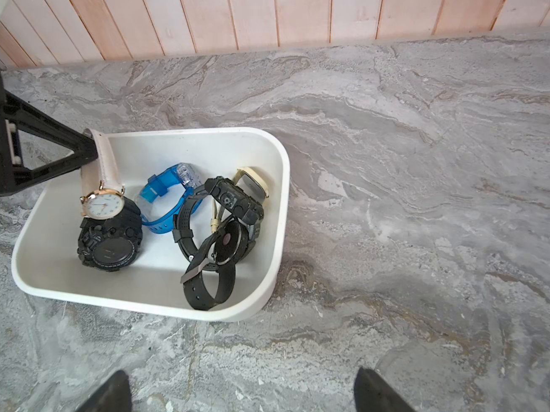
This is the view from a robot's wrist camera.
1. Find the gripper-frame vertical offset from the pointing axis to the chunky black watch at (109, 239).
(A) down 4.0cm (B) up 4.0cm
A
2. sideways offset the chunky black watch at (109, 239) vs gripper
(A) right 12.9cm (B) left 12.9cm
B
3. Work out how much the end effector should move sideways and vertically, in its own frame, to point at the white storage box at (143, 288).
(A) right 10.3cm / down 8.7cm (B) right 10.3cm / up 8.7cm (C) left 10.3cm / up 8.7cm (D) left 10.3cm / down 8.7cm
D
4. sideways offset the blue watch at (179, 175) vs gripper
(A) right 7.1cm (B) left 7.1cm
B
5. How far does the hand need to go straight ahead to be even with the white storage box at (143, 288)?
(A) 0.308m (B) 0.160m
B
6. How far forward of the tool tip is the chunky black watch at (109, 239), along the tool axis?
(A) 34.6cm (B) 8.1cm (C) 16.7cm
C
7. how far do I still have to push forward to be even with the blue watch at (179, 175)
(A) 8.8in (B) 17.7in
A
